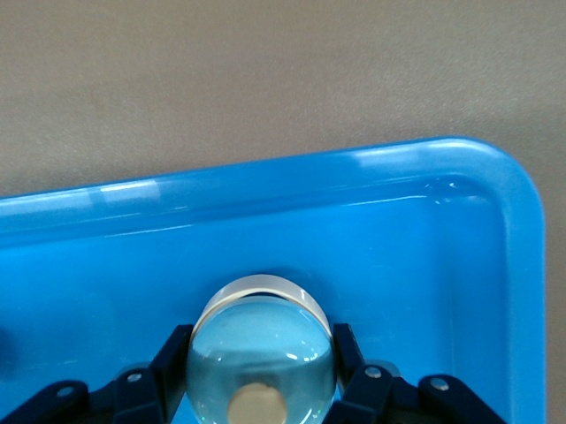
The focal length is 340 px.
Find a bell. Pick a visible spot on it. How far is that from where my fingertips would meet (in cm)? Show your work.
Where the fingertips would meet: at (262, 337), depth ≈ 16.4 cm
Bell: at (261, 345), depth ≈ 11.6 cm
Forward = object depth - fingertip depth = 11.6 - 16.4 = -4.8 cm
Right of the fingertips ≈ 0.3 cm
Down from the fingertips ≈ -1.4 cm
Straight-line distance = √(forward² + right² + down²) = √((-4.8)² + 0.3² + (-1.4)²) = 5.0 cm
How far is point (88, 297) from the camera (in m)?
0.166
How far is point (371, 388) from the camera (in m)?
0.103
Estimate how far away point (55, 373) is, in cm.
17.3
